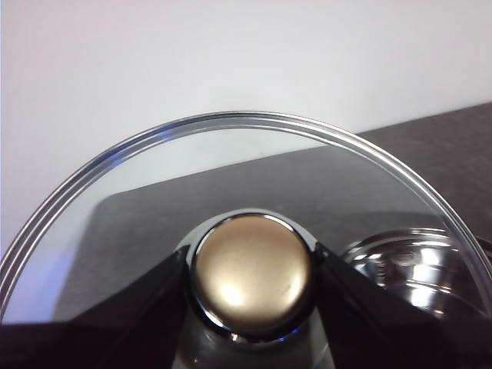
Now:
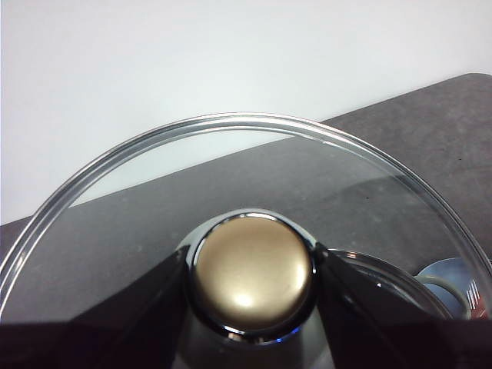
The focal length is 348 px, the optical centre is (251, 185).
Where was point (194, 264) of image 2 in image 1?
moved
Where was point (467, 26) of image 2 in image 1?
out of view
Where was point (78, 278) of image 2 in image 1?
hidden
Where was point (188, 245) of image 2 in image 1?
on the gripper
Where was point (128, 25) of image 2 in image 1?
[265, 13]
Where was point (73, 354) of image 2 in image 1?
on the gripper
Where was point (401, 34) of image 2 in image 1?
out of view
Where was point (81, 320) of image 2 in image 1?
on the gripper
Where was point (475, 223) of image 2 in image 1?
out of view
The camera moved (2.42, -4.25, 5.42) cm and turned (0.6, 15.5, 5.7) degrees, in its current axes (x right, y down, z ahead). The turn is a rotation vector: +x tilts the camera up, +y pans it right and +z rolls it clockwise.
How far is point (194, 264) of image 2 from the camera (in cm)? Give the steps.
Match in image 1: it moved, so can't triangulate
Estimated depth ≈ 11.5 cm
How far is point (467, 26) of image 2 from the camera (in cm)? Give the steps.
Match in image 1: out of view, so can't triangulate
Estimated depth ≈ 93.6 cm
